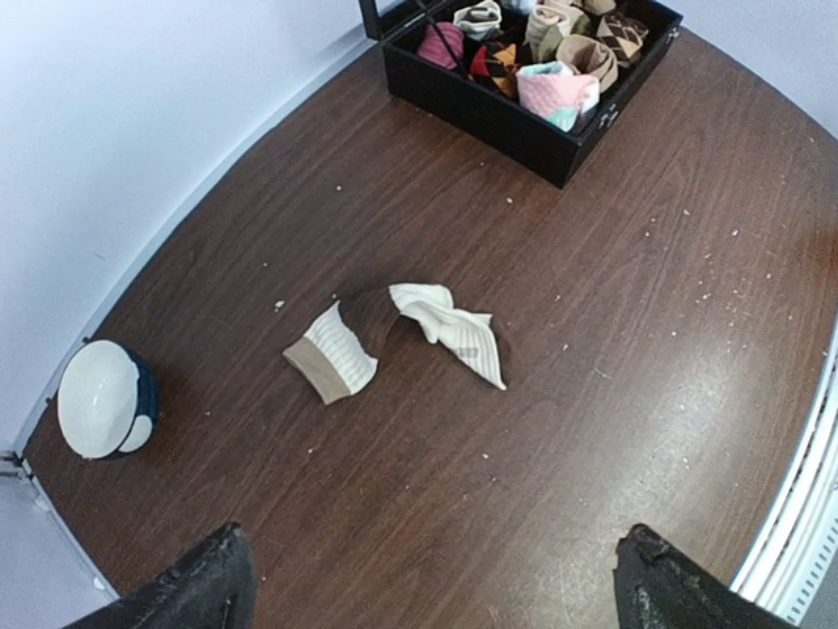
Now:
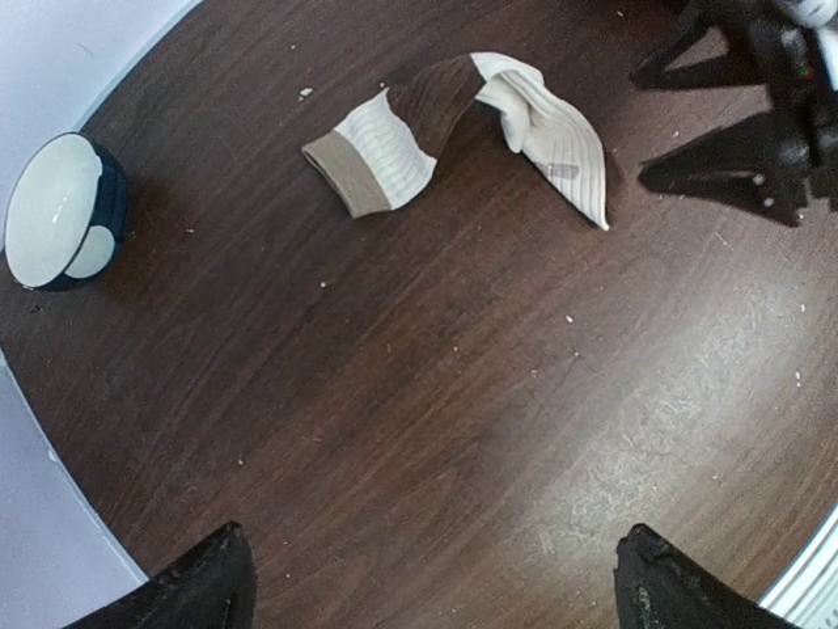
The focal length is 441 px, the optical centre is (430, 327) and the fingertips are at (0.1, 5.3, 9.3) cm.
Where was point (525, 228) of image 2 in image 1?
[446, 396]
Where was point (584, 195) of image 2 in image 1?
[485, 367]
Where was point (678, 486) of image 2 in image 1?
[591, 561]
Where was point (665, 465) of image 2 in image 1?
[577, 547]
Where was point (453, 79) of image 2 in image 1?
[380, 307]
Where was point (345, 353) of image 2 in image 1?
[331, 496]
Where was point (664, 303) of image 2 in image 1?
[558, 431]
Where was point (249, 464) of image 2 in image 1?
[270, 579]
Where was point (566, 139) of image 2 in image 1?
[467, 330]
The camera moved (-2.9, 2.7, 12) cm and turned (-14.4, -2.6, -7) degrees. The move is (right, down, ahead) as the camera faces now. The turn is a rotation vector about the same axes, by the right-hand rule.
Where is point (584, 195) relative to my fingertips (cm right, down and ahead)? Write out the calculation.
In image 1: (485, 367)
Lens distortion: too large to triangulate
Depth ≈ 24.7 cm
Right of the camera ≈ 9.3 cm
Down from the camera ≈ -7.9 cm
Offset = (right, down, depth) - fingertips = (9.3, -7.9, 24.7) - (0.1, 5.3, 9.3) = (9.2, -13.2, 15.4) cm
Between the fingers? no
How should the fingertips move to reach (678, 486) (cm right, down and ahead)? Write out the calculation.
In image 1: (591, 561)
Lens distortion: too large to triangulate
Depth ≈ 25.0 cm
Right of the camera ≈ 16.6 cm
Down from the camera ≈ 10.6 cm
Offset = (right, down, depth) - fingertips = (16.6, 10.6, 25.0) - (0.1, 5.3, 9.3) = (16.5, 5.3, 15.7) cm
Between the fingers? no
